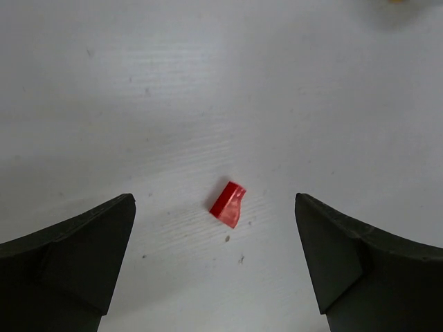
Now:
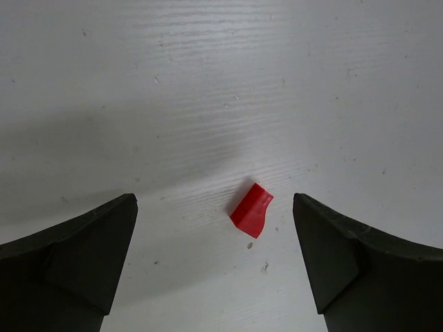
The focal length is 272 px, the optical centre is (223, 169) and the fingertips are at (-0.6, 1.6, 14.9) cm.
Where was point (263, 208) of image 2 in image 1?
[238, 202]
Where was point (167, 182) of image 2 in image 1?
[154, 180]
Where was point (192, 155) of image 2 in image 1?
[176, 156]
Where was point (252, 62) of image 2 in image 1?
[224, 80]
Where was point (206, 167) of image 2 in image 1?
[188, 166]
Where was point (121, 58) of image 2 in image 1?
[118, 73]
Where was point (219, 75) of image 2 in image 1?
[198, 89]
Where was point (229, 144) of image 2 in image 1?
[207, 147]
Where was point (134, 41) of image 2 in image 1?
[129, 59]
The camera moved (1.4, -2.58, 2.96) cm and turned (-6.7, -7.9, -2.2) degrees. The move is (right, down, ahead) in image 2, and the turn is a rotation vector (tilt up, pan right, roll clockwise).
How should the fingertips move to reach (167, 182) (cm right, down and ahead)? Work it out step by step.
In image 1: (154, 180)
Lens distortion: small
Corrected for the turn = (154, 180) rotated by (6.7, 7.9, 2.2) degrees = (193, 146)
Disparity in y = 146 - 182 = -36 px
Pixels from centre = 146 - 169 = -23 px
Depth = (focal length * move down - pixels from centre * move ahead) / disparity = (272 * (-2.58) - (-23) * 2.96) / (-36) = (-701.76 - (-68.08)) / (-36) = -633.68 / (-36) = 17.6 cm
Right of the camera = (x - centre x) * depth / focal length = (167 - 223) * 17.6 / 272 = -3.6 cm
Down from the camera = (y - centre y) * depth / focal length = (182 - 169) * 17.6 / 272 = 0.8 cm
Offset = (right, down, depth) - fingertips = (-3.6, 0.8, 17.6) - (-0.6, 1.6, 14.9) = (-3.0, -0.8, 2.7) cm
Is that point where the fingertips would close? no
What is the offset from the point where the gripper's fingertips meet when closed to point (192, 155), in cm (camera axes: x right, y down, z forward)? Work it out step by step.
In image 1: (176, 156)
Lens distortion: small
Corrected for the turn = (176, 156) rotated by (6.7, 7.9, 2.2) degrees = (215, 123)
Disparity in y = 123 - 155 = -32 px
Pixels from centre = 123 - 169 = -46 px
Depth = (focal length * move down - pixels from centre * move ahead) / disparity = (272 * (-2.58) - (-46) * 2.96) / (-32) = (-701.76 - (-136.16)) / (-32) = -565.6 / (-32) = 17.7 cm
Right of the camera = (x - centre x) * depth / focal length = (192 - 223) * 17.7 / 272 = -2.0 cm
Down from the camera = (y - centre y) * depth / focal length = (155 - 169) * 17.7 / 272 = -0.9 cm
Offset = (right, down, depth) - fingertips = (-2.0, -0.9, 17.7) - (-0.6, 1.6, 14.9) = (-1.4, -2.5, 2.8) cm
Is that point where the fingertips would close? no
